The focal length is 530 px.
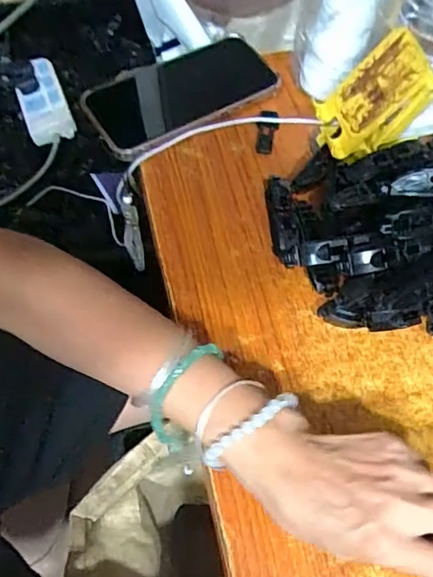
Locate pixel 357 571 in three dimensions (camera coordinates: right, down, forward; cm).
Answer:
(8.5, 17.0, 31.3)

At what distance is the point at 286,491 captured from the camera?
29.0 cm

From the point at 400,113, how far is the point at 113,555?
511mm

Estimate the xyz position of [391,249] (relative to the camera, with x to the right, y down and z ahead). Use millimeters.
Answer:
(123, -27, 377)

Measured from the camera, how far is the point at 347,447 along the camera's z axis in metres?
0.293

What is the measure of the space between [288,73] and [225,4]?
0.325 metres

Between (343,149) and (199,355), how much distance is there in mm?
221

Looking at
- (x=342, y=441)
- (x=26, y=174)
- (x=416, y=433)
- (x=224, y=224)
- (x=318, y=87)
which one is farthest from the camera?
(x=26, y=174)

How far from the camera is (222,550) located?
0.317 m

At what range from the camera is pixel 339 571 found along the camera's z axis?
0.313 meters

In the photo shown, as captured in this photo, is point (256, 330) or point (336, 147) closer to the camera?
point (256, 330)

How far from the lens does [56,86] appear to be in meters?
0.955

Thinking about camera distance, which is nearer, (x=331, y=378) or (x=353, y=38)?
(x=331, y=378)

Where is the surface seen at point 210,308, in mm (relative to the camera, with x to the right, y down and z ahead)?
(-5, 15, 397)

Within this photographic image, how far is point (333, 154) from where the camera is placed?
438mm

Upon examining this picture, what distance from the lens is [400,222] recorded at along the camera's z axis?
0.377 meters

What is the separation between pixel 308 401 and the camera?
1.201 feet

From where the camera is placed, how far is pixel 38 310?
1.025 ft

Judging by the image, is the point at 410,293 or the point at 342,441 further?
the point at 410,293

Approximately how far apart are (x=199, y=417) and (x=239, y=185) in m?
0.214

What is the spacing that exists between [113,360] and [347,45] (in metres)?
0.327

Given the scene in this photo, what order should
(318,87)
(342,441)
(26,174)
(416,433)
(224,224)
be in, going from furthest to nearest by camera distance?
(26,174)
(318,87)
(224,224)
(416,433)
(342,441)

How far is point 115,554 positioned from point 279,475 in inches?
13.92
